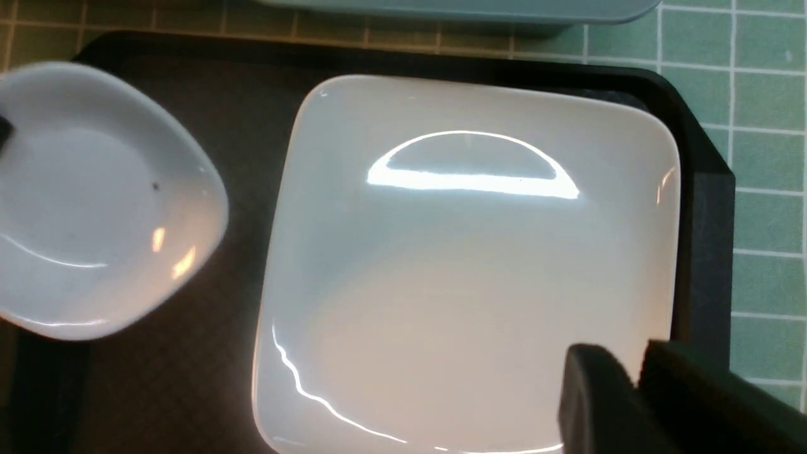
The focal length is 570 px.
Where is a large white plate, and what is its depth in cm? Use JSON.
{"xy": [471, 248], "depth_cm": 35.4}
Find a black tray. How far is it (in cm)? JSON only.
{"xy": [164, 402], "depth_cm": 35.0}
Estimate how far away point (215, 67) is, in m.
0.372
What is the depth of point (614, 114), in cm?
34.3
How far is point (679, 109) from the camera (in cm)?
35.3
